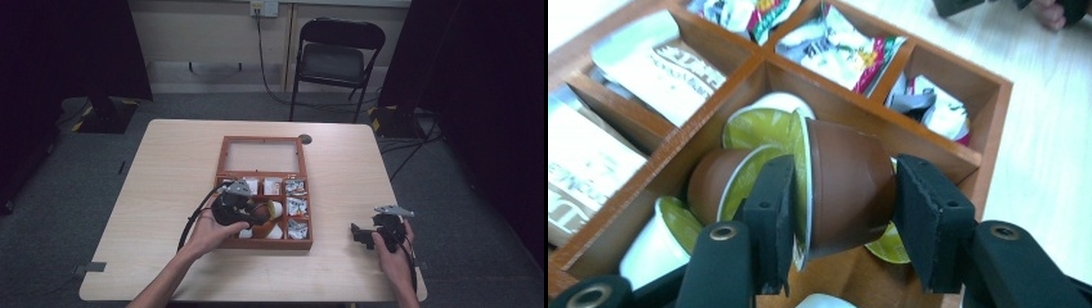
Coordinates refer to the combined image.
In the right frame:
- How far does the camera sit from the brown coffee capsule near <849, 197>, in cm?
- Maybe 8.9 centimeters.
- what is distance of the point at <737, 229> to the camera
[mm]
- Roughly 70 millimeters from the viewpoint.
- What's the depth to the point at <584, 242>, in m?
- Looks like 0.105 meters.
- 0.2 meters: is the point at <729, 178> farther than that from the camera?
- nope
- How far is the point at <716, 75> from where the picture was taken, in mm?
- It's about 170 millimeters away.
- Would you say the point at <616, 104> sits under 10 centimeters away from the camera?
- nope
